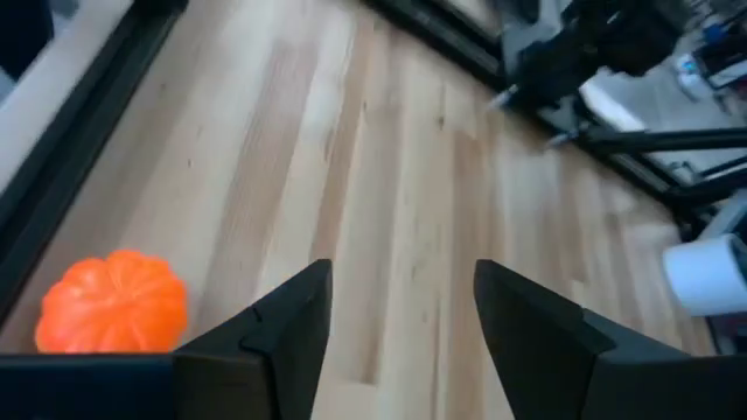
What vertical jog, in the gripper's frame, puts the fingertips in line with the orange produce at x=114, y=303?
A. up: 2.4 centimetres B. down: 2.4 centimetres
B. down: 2.4 centimetres
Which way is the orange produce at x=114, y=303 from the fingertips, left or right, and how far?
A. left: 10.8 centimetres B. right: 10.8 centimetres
A. left: 10.8 centimetres
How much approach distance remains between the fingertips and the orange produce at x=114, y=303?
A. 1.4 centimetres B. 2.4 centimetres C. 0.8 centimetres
B. 2.4 centimetres
